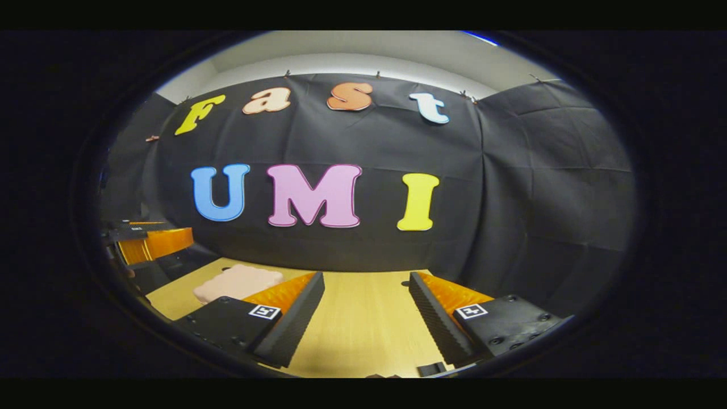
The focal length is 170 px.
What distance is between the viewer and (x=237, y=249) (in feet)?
2.154

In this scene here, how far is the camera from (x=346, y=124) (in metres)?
0.562

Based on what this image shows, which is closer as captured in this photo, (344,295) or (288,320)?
(288,320)

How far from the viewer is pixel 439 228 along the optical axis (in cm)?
72.6

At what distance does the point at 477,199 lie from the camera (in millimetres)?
713

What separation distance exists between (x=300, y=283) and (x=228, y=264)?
948 millimetres

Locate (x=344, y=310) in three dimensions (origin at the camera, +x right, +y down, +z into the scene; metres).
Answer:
(-0.066, 0.353, 0.497)

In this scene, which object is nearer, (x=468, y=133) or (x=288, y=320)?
(x=288, y=320)

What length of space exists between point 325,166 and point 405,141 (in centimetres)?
33.2

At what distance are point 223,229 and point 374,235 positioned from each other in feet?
2.398

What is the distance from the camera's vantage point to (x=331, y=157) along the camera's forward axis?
0.590m

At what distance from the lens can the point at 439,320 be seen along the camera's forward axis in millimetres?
71

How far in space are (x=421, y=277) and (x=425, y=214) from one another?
60.8 cm

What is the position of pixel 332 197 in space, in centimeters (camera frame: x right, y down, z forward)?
(-11.6, -8.7, 62.9)

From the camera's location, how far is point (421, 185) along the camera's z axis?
659mm

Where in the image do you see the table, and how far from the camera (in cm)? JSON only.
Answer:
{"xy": [363, 318], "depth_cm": 45.7}

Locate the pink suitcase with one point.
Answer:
(238, 282)

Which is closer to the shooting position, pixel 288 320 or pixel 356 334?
pixel 288 320

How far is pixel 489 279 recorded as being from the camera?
0.652 metres
